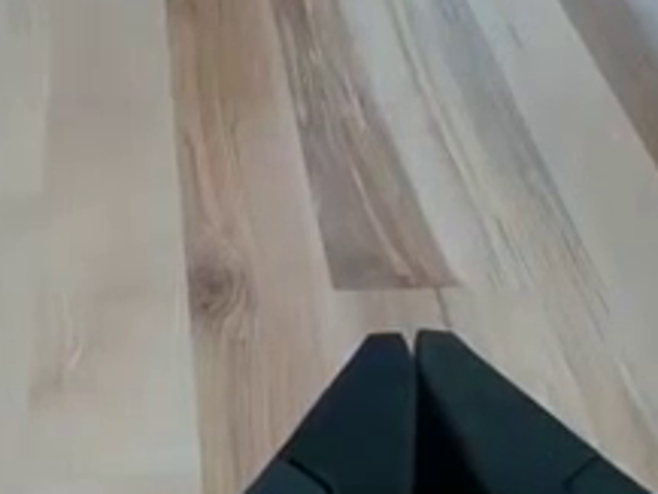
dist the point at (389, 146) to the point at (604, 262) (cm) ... 9
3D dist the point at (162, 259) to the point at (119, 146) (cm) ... 5
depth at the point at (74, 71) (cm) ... 36
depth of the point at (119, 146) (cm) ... 34
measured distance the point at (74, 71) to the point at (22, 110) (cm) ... 3
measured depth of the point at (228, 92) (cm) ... 36
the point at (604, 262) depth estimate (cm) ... 33
